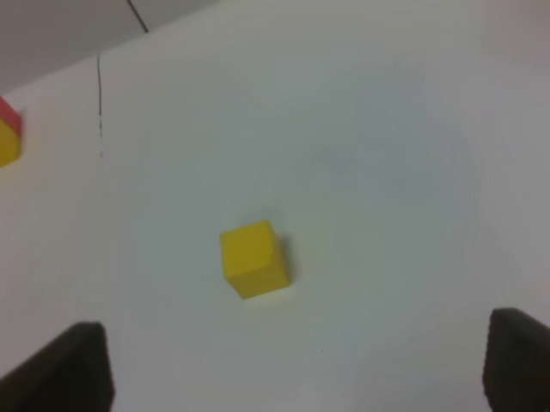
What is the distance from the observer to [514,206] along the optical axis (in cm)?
41.5

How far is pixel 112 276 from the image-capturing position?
18.60 inches

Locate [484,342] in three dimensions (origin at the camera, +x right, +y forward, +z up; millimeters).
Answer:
(145, 359, -91)

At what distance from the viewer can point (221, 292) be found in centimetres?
43.4

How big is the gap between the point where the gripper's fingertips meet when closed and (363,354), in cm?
27.1

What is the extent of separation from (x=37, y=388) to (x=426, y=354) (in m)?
0.32

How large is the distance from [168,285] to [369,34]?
35.9cm

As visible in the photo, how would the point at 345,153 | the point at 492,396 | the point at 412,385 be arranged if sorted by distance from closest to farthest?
the point at 492,396
the point at 412,385
the point at 345,153

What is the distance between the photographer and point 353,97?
1.754ft

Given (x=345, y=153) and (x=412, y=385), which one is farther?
(x=345, y=153)

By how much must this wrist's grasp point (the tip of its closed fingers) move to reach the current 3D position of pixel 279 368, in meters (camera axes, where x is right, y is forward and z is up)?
(0.000, 0.263, -0.087)

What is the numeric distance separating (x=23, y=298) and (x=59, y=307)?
0.142 ft

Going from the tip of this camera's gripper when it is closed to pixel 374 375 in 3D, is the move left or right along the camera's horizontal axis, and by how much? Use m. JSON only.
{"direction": "right", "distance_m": 0.066}

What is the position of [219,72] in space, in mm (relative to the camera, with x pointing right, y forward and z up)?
(-64, 617, 163)

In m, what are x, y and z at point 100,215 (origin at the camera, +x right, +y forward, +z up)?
(-0.174, 0.524, -0.006)

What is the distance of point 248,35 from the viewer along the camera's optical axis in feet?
2.13

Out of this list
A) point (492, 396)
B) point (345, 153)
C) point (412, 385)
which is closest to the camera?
point (492, 396)

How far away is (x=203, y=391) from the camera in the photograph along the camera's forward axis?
38.6cm

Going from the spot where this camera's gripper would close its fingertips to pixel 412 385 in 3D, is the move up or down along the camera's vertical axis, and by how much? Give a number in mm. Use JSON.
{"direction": "down", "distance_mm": 89}

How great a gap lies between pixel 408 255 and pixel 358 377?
0.10 m

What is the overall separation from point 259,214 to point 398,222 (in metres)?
0.12

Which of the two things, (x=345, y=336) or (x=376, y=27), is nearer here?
(x=345, y=336)

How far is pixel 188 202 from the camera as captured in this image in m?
0.50

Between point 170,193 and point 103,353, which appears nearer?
point 103,353

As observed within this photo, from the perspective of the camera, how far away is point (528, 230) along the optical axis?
0.40 m

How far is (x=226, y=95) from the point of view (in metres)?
0.59

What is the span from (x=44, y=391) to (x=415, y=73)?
0.51 meters
